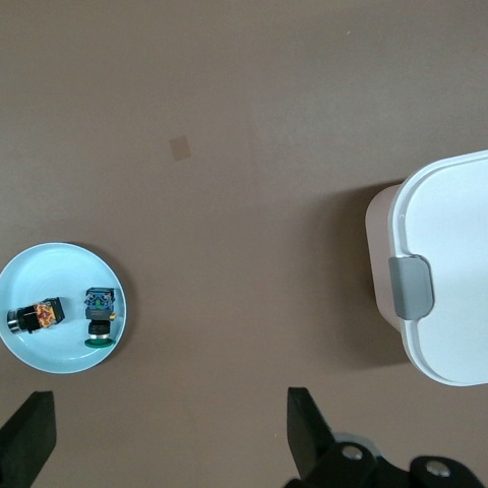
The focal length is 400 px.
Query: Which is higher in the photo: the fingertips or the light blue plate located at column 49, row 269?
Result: The light blue plate located at column 49, row 269.
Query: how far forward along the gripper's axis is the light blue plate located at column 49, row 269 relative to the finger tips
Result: Around 38.6 centimeters.
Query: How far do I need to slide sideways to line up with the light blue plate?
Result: Left: 19.9 centimeters.
